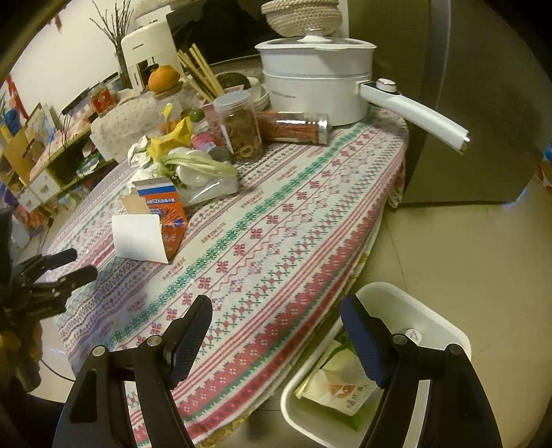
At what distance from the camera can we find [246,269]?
23.8cm

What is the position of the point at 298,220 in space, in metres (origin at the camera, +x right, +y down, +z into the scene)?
(0.027, -0.028, 0.264)

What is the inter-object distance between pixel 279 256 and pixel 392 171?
0.234 meters

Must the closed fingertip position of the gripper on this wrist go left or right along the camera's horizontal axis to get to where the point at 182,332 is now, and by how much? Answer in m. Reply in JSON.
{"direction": "left", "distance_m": 0.040}

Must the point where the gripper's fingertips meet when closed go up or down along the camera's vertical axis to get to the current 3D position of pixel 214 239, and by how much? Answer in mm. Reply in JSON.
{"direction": "up", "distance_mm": 41}

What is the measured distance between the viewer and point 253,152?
12.83 inches

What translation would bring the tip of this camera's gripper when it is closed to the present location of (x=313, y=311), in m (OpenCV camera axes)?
(0.037, 0.038, 0.090)

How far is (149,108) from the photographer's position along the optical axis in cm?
52.6

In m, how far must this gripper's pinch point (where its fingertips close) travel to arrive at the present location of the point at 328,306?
0.126

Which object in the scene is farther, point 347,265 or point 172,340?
point 347,265

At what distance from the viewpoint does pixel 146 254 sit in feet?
0.827

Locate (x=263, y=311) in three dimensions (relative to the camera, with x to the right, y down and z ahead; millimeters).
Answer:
(-14, 70, 210)

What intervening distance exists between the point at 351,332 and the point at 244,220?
0.689 feet

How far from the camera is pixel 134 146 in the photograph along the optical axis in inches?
14.78

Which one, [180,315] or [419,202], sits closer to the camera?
[180,315]

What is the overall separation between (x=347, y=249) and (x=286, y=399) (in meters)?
0.193

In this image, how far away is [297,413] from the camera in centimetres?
19.9

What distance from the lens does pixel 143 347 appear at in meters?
0.063

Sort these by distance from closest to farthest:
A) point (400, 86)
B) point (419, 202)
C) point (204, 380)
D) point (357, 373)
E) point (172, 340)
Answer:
point (172, 340) < point (204, 380) < point (357, 373) < point (400, 86) < point (419, 202)

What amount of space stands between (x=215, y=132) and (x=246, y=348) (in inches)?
14.39

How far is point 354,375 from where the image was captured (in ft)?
0.795

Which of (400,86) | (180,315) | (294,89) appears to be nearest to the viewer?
(180,315)

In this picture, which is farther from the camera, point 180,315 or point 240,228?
point 240,228

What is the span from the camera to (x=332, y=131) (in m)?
0.359

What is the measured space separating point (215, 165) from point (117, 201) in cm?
28.2

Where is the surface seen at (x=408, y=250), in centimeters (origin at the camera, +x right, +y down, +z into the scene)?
(39.2, 2.2, 54.8)

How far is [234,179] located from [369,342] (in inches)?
10.64
